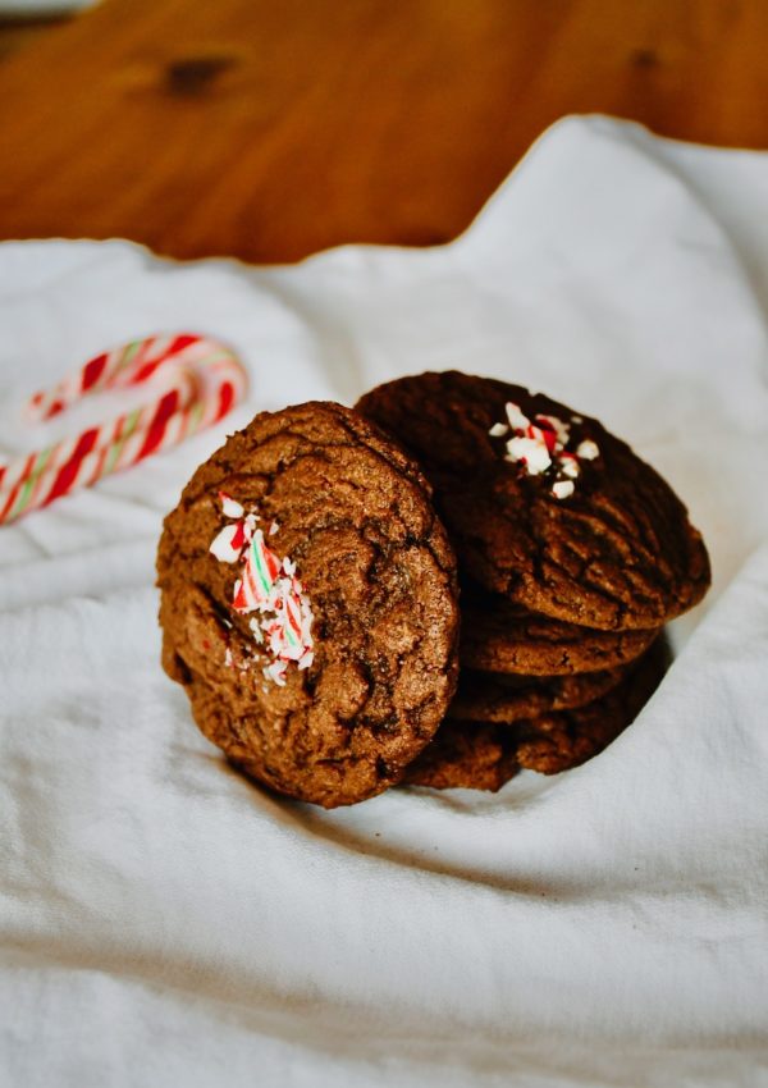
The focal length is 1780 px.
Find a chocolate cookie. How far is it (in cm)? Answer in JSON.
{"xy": [311, 603], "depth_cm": 32.5}
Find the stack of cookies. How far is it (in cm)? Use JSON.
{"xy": [423, 588], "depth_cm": 31.2}
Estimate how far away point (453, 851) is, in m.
0.337
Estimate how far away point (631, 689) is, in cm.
36.1
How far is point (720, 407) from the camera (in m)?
0.436
